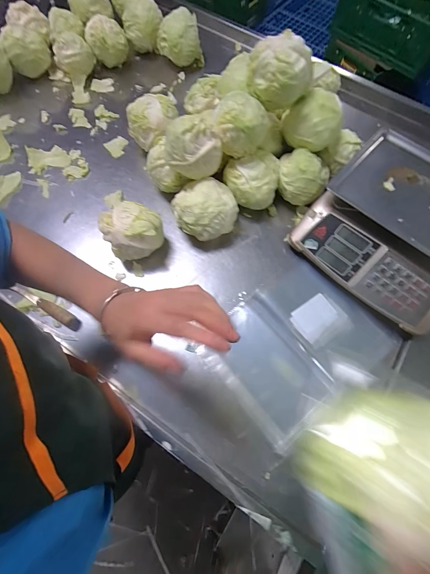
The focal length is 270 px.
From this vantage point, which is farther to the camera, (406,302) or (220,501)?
(220,501)

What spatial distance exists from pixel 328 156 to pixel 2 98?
1.01 m

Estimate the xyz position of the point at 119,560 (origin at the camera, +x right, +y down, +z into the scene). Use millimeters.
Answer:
(-380, 1085, 1051)

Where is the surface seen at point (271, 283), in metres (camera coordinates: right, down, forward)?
(0.129, -0.009, 0.607)

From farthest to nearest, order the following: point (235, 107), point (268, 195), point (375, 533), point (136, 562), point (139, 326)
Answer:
1. point (136, 562)
2. point (268, 195)
3. point (235, 107)
4. point (139, 326)
5. point (375, 533)

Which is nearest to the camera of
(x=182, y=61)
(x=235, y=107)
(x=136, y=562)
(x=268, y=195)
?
(x=235, y=107)

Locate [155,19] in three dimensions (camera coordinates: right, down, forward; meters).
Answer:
(-0.175, -0.790, 0.794)

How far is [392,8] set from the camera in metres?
1.60

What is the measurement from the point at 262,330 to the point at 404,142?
1.735 feet

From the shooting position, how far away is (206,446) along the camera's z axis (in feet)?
1.67

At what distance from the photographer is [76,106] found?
0.82 m

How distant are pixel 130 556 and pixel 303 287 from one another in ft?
4.22

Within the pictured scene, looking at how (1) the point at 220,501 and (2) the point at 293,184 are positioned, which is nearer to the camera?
(2) the point at 293,184

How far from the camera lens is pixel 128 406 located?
483 mm

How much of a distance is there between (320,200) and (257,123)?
21.7 cm

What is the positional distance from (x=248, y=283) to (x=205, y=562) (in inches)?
45.58

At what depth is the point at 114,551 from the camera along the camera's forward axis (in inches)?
41.91

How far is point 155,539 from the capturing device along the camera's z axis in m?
1.09

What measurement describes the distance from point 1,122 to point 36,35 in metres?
0.32

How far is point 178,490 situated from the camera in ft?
3.77

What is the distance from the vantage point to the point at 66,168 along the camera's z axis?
27.96 inches

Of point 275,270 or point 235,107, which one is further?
point 275,270

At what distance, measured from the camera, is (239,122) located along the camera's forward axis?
52.0 cm
